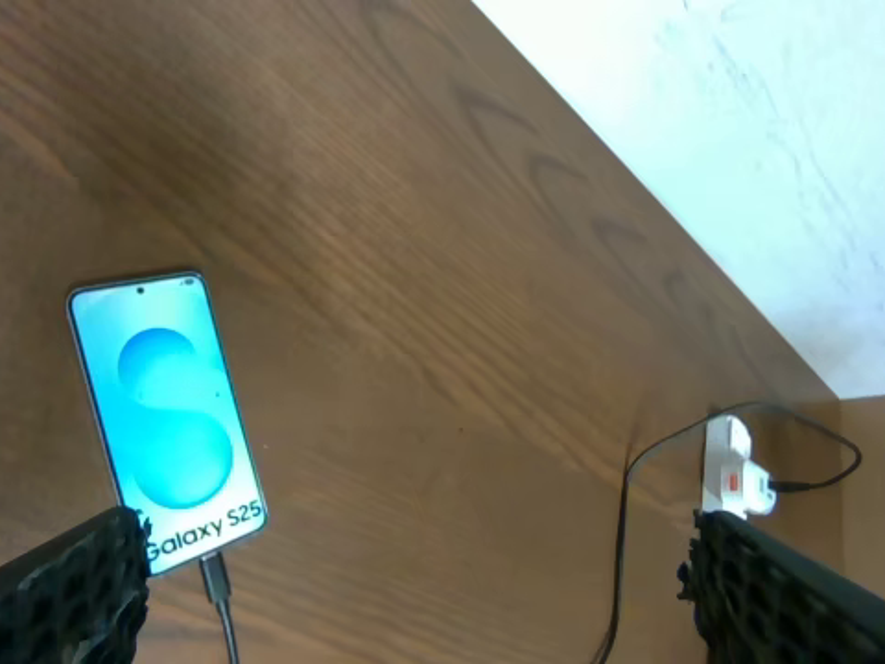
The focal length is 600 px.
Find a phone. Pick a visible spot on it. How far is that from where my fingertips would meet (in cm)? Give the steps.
Where the fingertips would meet: at (410, 545), depth ≈ 9.5 cm
Phone: at (142, 320), depth ≈ 30.5 cm
Ahead = object depth - fingertip depth = 30.5 - 9.5 = 21.0 cm
Right of the fingertips ≈ -13.9 cm
Down from the fingertips ≈ -4.0 cm
Distance = √(ahead² + right² + down²) = √(21.0² + (-13.9)² + (-4.0)²) = 25.5 cm
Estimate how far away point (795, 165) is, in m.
0.61
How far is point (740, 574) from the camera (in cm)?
8.1
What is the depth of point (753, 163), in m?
0.62
